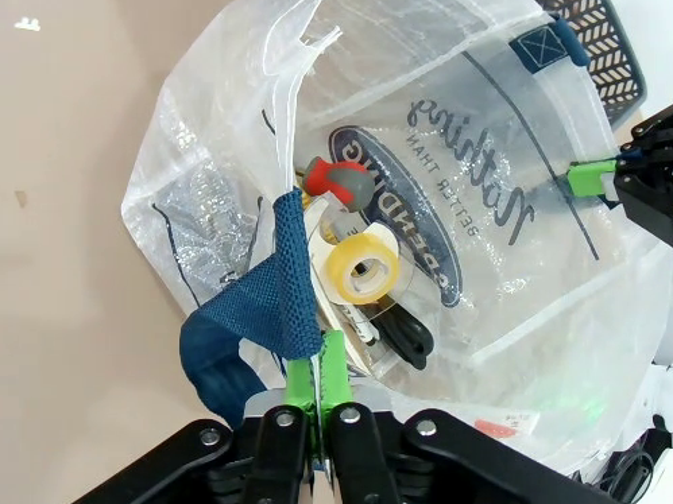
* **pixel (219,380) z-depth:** 15.8 centimetres.
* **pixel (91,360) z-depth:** 33.2 centimetres.
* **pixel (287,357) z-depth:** 13.4 centimetres.
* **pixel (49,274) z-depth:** 32.3 centimetres.
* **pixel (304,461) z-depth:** 9.6 centimetres.
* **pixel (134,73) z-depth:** 35.9 centimetres.
